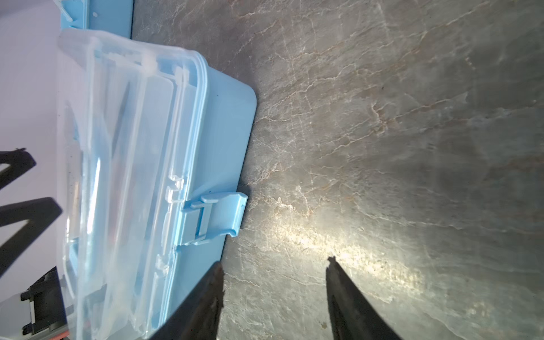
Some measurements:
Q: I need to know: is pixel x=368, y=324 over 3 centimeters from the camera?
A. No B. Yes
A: B
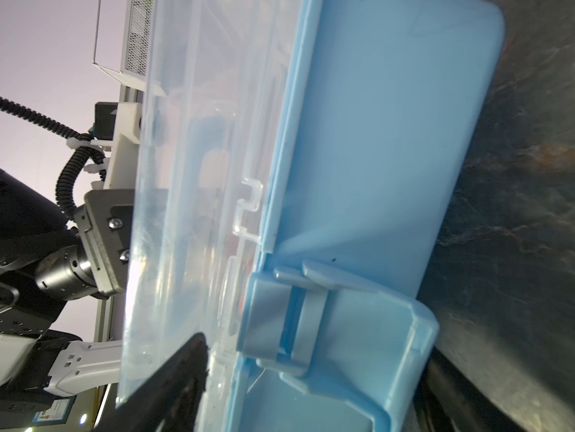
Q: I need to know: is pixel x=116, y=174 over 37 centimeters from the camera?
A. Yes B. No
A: B
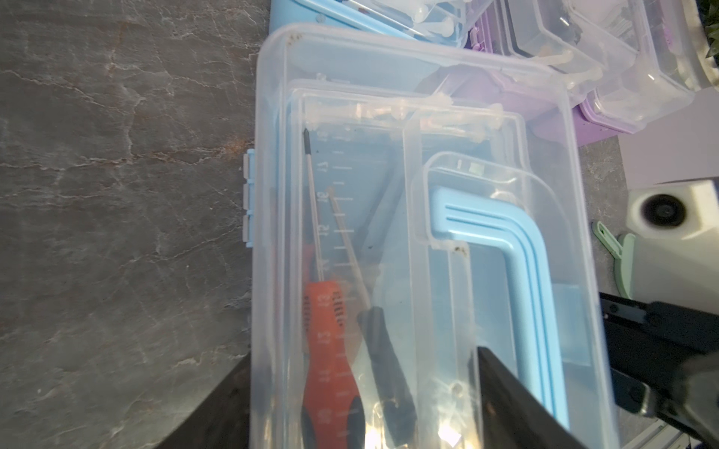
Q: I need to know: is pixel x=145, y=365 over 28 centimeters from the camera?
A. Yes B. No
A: B
